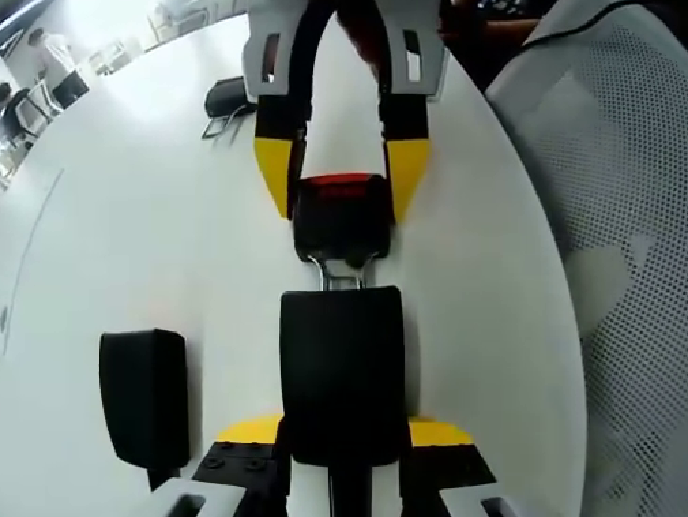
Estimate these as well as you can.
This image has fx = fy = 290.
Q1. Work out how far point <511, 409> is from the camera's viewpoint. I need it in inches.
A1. It's about 4.4 in away.

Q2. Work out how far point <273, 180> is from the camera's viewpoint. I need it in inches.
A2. I'd say 5.8 in.

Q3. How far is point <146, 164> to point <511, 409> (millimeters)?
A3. I'd say 324 mm.

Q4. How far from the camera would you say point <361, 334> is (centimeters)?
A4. 10.5 cm from the camera.

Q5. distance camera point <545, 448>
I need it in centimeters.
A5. 9.8 cm, roughly.

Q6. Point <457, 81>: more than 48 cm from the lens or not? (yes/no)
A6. No

